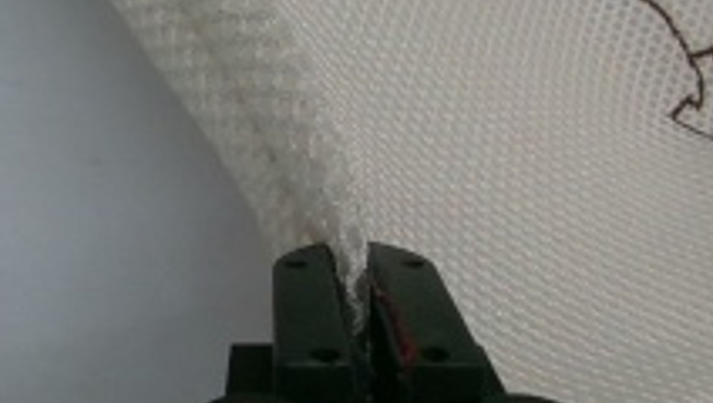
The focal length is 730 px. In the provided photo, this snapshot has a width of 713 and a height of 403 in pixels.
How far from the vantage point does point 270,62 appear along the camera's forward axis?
12.8cm

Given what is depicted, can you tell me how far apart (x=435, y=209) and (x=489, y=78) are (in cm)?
4.3

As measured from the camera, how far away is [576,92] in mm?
208

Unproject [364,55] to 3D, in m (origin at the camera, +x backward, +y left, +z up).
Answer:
(-0.190, -0.002, 0.037)

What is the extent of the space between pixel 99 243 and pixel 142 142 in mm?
30

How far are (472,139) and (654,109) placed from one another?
0.059m

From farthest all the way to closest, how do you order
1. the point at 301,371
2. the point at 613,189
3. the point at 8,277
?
1. the point at 613,189
2. the point at 8,277
3. the point at 301,371

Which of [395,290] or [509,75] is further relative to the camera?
[509,75]

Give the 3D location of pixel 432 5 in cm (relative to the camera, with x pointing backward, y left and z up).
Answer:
(-20.3, -1.9, 5.2)

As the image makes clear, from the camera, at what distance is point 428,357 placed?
0.273 feet

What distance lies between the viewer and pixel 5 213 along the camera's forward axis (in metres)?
0.162

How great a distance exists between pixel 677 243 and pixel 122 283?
5.49 inches

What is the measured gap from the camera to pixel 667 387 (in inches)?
6.88

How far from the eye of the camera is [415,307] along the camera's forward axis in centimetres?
9.3

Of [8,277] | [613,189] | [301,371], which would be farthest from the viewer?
[613,189]

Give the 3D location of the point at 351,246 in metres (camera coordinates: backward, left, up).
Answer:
(-0.118, 0.001, -0.007)

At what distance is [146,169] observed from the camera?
17.8 centimetres

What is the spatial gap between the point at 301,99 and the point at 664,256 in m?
0.114

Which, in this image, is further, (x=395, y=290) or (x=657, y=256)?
(x=657, y=256)

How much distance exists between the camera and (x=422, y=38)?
0.198m

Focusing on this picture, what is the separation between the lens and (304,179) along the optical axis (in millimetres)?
124

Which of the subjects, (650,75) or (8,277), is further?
(650,75)
